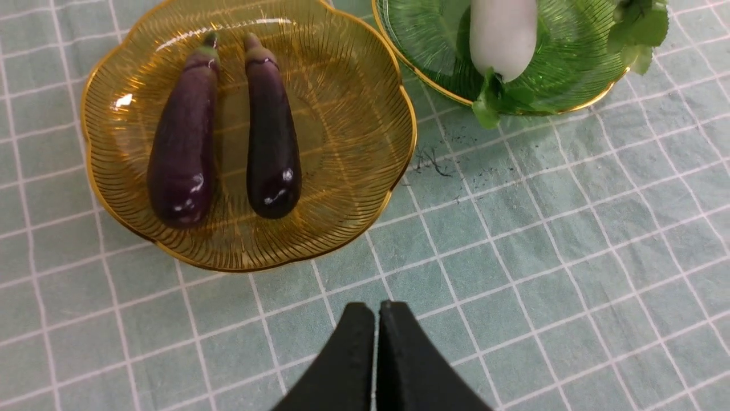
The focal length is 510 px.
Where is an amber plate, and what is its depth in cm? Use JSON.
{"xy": [338, 63], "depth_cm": 45.6}
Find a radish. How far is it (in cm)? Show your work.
Pixel: (503, 29)
Edges: (469, 41), (536, 41)
Size in pixels = 536 - 469 = 67 px
True size ~ 5.7 cm
Distance = focal length * true size / size in pixels = 510 * 5.7 / 67 = 43.4 cm
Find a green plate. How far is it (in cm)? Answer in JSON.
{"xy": [571, 75], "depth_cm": 48.1}
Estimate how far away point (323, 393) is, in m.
0.078
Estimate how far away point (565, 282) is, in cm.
41.1
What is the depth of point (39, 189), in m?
0.397
